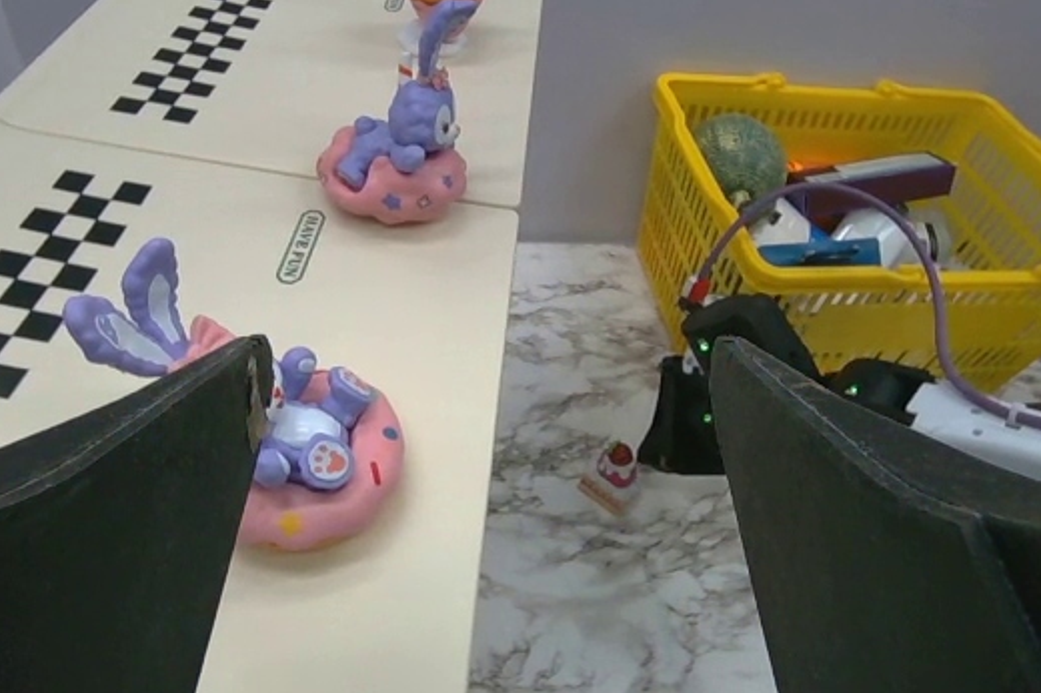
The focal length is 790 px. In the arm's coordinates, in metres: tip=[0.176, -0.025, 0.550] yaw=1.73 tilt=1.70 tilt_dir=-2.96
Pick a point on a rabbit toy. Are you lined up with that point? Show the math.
Rabbit toy: at (305, 449)
Spot straight below the gripper: (436, 612)
Gap right in the image ≈ -0.043 m
Gap up in the image ≈ 0.029 m
Image right, in the arm's axes = (cos(yaw), sin(yaw)) = (cos(1.73), sin(1.73)) = (-0.159, 0.987)
Image up, in the arm's axes = (-sin(yaw), cos(yaw)) = (-0.987, -0.159)
Move = gap right × image right + gap up × image up = -0.043 × (-0.159, 0.987) + 0.029 × (-0.987, -0.159) = (-0.022, -0.047) m
Goal = tip + move = (0.176, -0.025) + (-0.022, -0.047) = (0.154, -0.072) m
Length of the move = √((-0.022)² + (-0.047)²) = 0.052 m
Lined up (within 0.02 m)? 0.052 ≥ 0.02, so no
